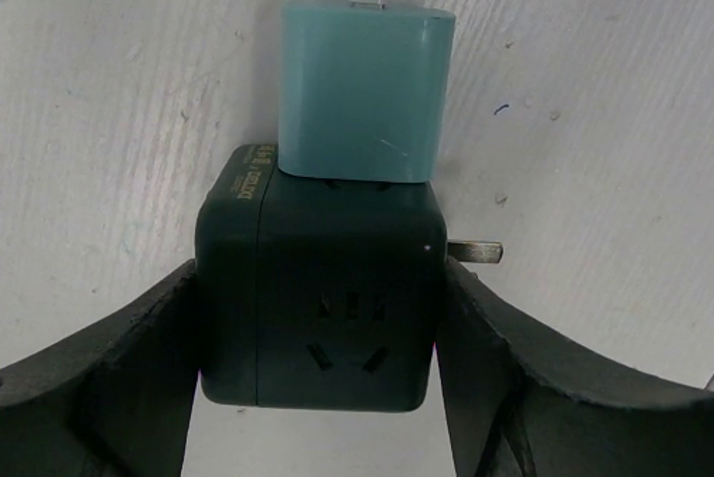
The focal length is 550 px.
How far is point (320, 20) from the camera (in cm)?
12.5
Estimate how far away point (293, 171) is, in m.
0.139
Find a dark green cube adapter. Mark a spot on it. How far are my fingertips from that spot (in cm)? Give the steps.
Where the fingertips would meet: pixel (323, 262), depth ≈ 14.8 cm
Dark green cube adapter: pixel (321, 272), depth ≈ 12.5 cm
Ahead = object depth − fingertip depth = 12.5 − 14.8 = -2.3 cm
Right of the fingertips ≈ 0.1 cm
Down from the fingertips ≈ -0.2 cm
Straight-line distance = √(ahead² + right² + down²) = √((-2.3)² + 0.1² + (-0.2)²) = 2.3 cm
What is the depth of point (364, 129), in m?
0.134
